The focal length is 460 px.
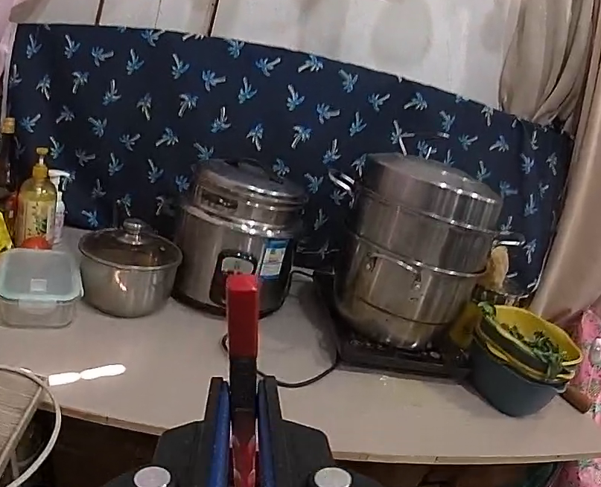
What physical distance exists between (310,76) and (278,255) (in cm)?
42.5

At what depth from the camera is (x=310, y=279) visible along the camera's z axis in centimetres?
114.3

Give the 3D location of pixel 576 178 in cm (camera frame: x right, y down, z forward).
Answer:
(72.3, -17.6, 103.3)

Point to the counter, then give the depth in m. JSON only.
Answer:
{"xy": [315, 383], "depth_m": 0.723}

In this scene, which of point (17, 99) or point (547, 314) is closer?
point (17, 99)

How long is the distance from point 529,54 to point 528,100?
0.129 m

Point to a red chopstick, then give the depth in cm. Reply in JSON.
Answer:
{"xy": [243, 339], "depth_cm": 10.3}

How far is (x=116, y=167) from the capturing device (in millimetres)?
1025

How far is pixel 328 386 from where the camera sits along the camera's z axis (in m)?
0.719

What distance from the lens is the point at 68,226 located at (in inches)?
41.00

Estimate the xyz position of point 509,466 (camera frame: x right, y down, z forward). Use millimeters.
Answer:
(466, 465, 828)

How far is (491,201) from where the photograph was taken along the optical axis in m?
0.749

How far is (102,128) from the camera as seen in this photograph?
0.975m

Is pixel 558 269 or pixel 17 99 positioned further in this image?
pixel 558 269

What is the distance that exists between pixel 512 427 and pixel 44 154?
3.405 feet

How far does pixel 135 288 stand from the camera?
0.736 metres

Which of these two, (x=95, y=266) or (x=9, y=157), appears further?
(x=9, y=157)

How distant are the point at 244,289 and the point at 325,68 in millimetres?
969

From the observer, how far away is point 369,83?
39.47 inches
